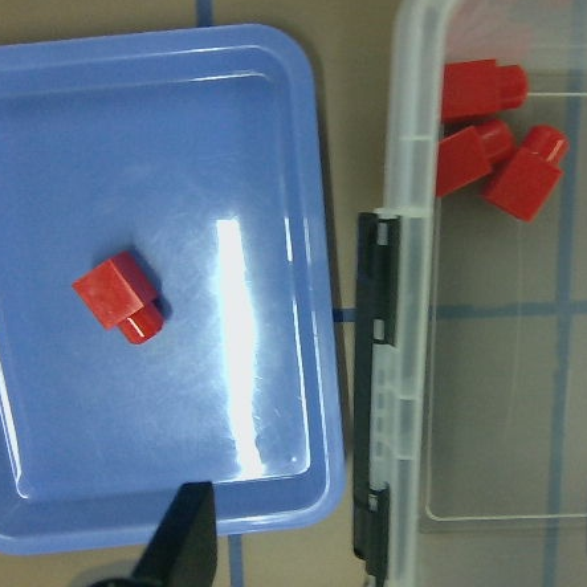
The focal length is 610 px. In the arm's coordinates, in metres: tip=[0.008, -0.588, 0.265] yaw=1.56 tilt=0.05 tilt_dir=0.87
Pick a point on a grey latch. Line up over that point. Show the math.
Grey latch: pixel (367, 345)
Where the gripper would land: (371, 367)
Error right in the picture ≈ -0.001 m
Error up in the picture ≈ 0.009 m
Picture right, in the arm's axes = (cos(yaw), sin(yaw)) = (cos(1.56), sin(1.56)) = (0.011, 1.000)
Picture up, in the arm's axes = (-sin(yaw), cos(yaw)) = (-1.000, 0.011)
Move = error right × picture right + error up × picture up = -0.001 × (0.011, 1.000) + 0.009 × (-1.000, 0.011) = (-0.009, -0.001) m
Target = tip + move = (0.008, -0.588) + (-0.009, -0.001) = (-0.001, -0.589) m
Length of the move = √((-0.009)² + (-0.001)²) = 0.009 m
Lined up before the move (within 0.02 m)? 0.009 < 0.02, so yes
